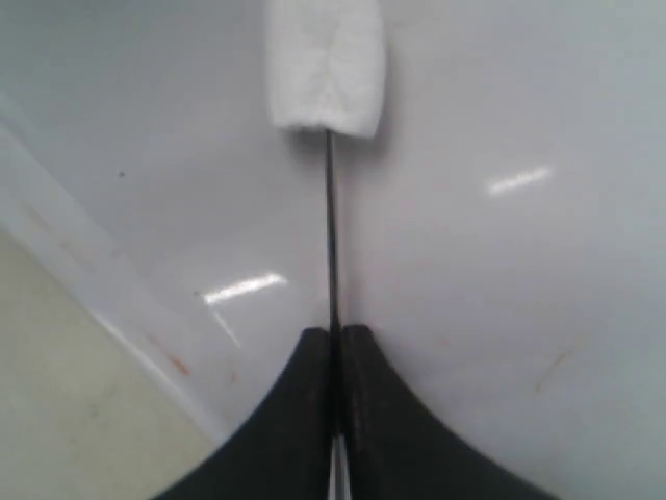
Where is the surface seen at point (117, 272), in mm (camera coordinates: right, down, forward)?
(-52, 11, 125)

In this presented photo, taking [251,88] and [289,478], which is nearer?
[289,478]

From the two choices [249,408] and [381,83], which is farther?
[249,408]

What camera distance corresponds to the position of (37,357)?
139 mm

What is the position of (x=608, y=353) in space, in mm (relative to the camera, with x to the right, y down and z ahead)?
(61, 27, 114)

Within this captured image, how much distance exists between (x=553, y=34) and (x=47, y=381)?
0.488 feet

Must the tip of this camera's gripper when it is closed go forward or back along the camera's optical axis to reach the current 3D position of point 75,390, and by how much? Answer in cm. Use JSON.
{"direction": "forward", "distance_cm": 2.0}

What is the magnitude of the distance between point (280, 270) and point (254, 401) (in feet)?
0.12

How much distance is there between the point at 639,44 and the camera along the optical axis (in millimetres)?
96

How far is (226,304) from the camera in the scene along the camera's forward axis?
12.4cm

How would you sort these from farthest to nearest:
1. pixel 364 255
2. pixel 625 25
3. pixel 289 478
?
1. pixel 364 255
2. pixel 625 25
3. pixel 289 478

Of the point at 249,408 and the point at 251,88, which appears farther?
the point at 249,408

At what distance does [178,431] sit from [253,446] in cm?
7.7

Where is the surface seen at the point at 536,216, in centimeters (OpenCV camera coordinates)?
(4.3, -0.3, 10.7)

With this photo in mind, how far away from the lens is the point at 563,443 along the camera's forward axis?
0.399ft

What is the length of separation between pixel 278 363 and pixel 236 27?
0.254 ft

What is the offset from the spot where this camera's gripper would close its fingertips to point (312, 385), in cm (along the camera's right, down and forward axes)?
(-0.5, -0.6, -3.0)

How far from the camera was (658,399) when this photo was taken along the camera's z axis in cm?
11.5

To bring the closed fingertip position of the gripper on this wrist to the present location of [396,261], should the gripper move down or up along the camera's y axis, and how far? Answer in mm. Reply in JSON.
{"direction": "up", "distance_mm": 26}

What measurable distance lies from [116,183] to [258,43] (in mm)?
46

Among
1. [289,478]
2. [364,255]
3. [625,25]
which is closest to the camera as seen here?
[289,478]

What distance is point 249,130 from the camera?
0.364 ft

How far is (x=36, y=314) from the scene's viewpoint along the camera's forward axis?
0.14 meters

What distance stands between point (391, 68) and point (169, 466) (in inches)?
4.72

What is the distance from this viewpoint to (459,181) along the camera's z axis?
0.353 ft

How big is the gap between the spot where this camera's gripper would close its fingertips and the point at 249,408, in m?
0.03

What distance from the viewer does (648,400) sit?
0.12m
